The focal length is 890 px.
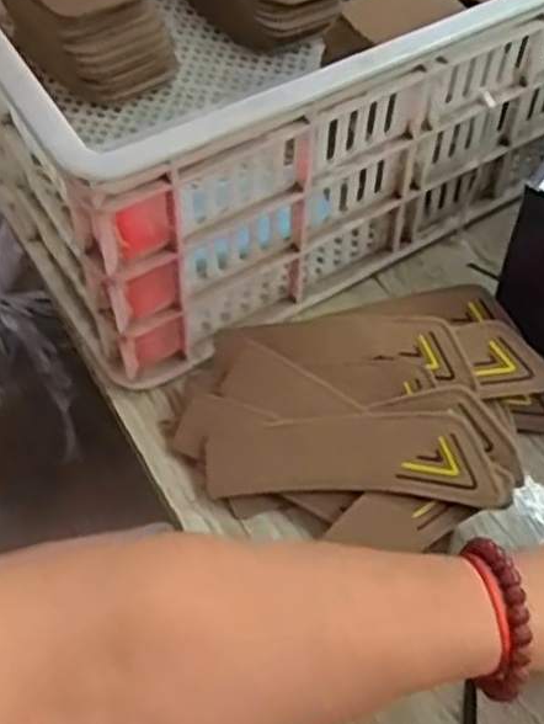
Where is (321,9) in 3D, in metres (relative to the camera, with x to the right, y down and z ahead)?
(0.042, -0.301, 0.723)

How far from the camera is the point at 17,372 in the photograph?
92.0cm

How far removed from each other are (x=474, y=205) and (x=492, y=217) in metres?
0.020

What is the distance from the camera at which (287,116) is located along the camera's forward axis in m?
0.429

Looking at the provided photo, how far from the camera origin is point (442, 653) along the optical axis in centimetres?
33.9

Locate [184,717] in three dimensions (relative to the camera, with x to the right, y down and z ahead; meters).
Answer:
(-0.027, 0.112, 0.303)

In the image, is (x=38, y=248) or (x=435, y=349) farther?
(x=38, y=248)

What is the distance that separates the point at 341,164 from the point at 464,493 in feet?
0.632

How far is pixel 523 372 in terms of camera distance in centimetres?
50.0

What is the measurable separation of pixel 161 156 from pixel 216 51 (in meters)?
0.398

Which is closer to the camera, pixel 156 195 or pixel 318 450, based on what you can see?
pixel 156 195

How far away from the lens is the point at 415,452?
0.473 m

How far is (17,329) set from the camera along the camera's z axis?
3.109 ft

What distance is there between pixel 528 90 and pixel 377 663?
0.379 m

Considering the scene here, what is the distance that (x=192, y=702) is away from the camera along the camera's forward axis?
0.304 meters

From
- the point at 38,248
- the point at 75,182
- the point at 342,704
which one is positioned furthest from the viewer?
the point at 38,248

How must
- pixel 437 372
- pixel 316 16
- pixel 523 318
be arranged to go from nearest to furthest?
pixel 437 372, pixel 523 318, pixel 316 16

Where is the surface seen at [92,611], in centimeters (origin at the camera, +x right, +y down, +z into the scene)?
(-5.5, 7.5, 28.9)

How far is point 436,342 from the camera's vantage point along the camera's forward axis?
1.654ft

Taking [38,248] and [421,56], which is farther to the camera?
[38,248]

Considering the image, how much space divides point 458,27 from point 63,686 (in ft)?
1.189

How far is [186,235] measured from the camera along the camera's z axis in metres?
0.461

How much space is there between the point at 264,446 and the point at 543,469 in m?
0.165
